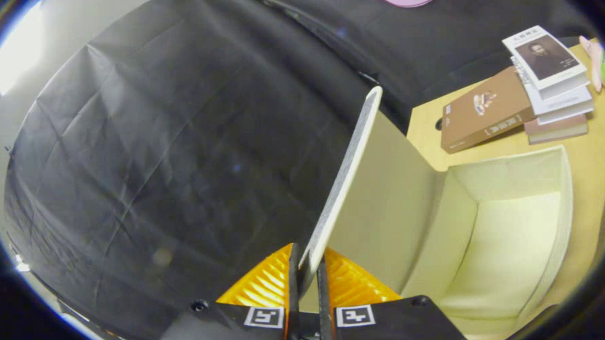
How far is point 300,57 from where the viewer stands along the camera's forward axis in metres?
0.75

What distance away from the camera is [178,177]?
1.825ft

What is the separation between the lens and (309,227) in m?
0.70

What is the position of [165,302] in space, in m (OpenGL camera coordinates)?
(-0.442, -0.492, -0.480)

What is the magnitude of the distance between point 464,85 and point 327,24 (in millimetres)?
637

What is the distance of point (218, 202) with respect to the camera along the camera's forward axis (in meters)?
0.60

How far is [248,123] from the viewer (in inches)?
25.87

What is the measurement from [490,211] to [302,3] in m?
1.01

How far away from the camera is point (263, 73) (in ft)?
2.25

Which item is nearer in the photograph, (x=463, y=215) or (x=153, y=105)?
(x=463, y=215)

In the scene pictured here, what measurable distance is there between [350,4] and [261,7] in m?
0.36

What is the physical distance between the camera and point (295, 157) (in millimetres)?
714

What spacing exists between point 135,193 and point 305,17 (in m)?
0.96

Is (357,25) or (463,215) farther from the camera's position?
(357,25)

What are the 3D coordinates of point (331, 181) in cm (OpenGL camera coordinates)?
(9.9, -4.5, -76.1)

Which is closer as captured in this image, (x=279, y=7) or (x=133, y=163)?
(x=133, y=163)

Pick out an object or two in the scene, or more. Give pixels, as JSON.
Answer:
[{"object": "table", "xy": [595, 158]}]

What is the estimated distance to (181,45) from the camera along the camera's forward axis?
559 mm
